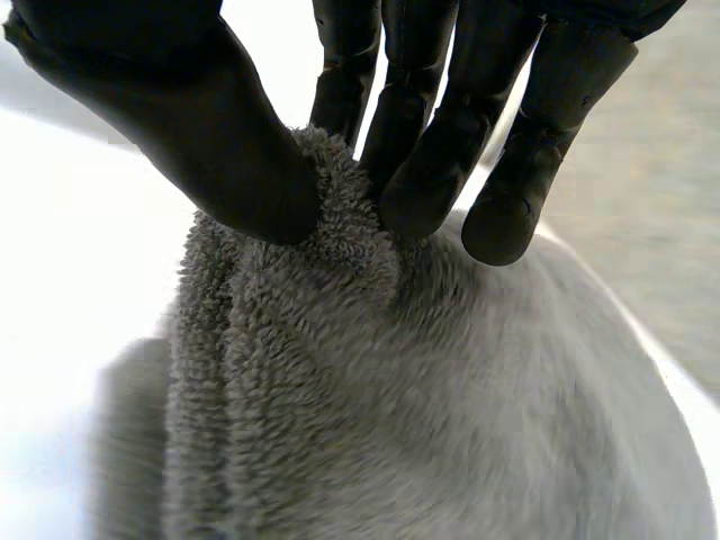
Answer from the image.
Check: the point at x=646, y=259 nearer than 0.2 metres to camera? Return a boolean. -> False
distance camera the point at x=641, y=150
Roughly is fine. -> 0.62 metres.
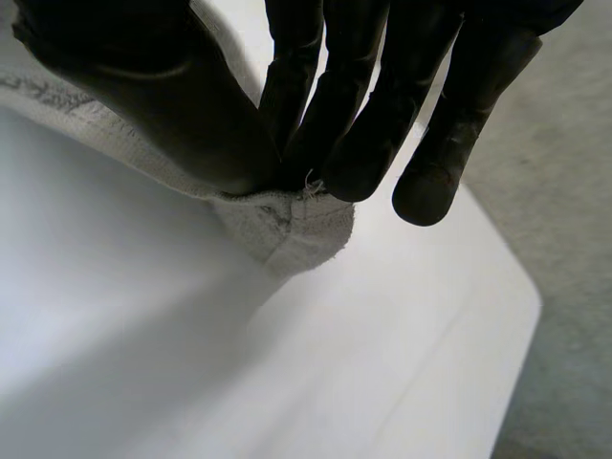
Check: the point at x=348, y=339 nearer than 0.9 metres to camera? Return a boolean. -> True
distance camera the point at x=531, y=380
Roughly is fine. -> 0.77 metres.
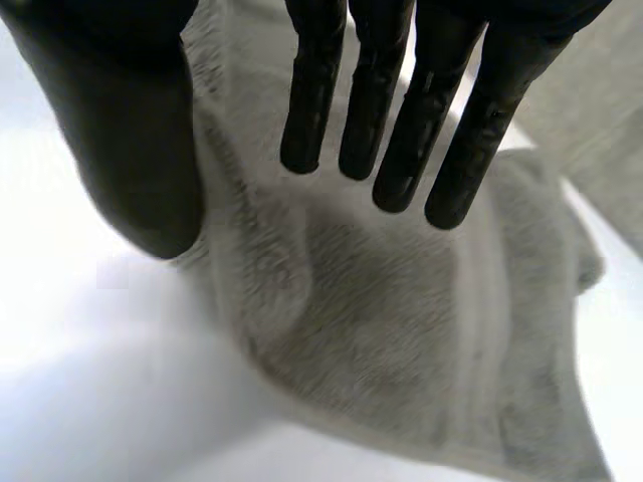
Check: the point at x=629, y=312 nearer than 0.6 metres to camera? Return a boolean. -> True
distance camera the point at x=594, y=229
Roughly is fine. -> 0.50 metres.
